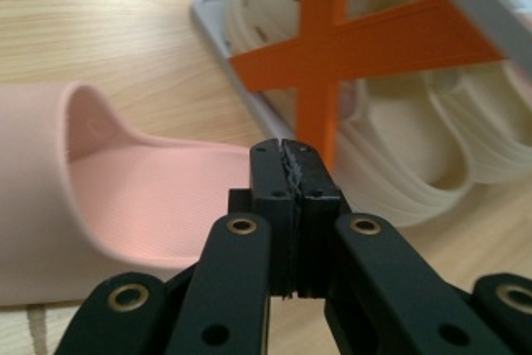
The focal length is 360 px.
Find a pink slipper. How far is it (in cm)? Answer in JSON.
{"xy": [50, 200], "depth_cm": 15.0}
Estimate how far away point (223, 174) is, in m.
0.230
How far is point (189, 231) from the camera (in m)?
0.201
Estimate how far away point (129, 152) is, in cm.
21.5
